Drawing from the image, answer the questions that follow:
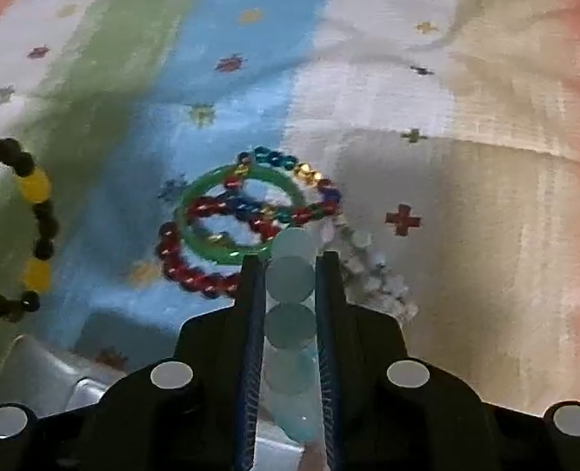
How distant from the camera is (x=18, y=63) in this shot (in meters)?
0.422

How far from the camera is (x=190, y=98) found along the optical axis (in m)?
0.373

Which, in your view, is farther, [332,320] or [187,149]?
[187,149]

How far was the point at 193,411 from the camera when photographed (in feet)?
0.263

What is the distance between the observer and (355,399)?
0.267 feet

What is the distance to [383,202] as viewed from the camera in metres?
0.311

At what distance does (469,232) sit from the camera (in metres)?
0.294

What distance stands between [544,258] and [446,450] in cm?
24.5

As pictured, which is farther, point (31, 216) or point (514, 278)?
point (31, 216)

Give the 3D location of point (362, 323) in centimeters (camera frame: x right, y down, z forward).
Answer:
(1.4, 1.7, 10.1)

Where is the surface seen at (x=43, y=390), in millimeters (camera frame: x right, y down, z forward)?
(-126, 85, 251)

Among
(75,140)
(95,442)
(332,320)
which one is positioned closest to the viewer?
(95,442)

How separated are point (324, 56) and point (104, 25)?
20.8 centimetres

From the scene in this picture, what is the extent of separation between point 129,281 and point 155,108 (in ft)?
0.445

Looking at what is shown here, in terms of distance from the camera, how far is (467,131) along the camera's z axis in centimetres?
32.3

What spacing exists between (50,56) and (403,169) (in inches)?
12.59

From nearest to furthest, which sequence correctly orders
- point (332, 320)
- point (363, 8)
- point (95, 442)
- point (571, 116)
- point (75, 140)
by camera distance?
point (95, 442)
point (332, 320)
point (571, 116)
point (75, 140)
point (363, 8)

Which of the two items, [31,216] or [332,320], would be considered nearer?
[332,320]

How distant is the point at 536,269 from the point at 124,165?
0.885 ft

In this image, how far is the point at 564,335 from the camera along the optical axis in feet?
0.848

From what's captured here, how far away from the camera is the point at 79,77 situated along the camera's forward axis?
0.401 meters

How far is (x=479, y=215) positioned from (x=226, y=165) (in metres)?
0.161

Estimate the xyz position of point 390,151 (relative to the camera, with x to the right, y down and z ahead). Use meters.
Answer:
(0.063, -0.051, 0.326)
